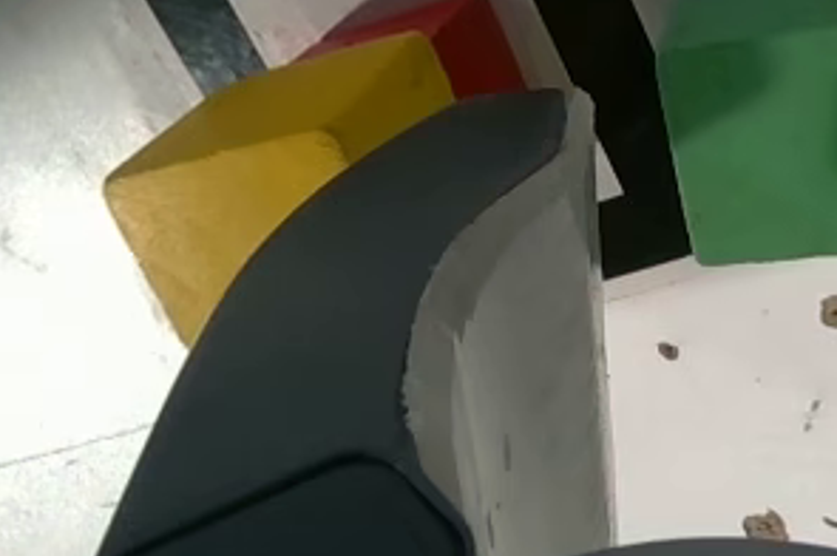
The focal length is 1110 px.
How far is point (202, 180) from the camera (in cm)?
15.4
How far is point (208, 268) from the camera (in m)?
0.16
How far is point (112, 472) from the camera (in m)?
0.30
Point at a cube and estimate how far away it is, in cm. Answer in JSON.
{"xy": [211, 185], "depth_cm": 15.4}
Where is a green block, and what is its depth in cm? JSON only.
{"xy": [787, 66], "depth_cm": 17.0}
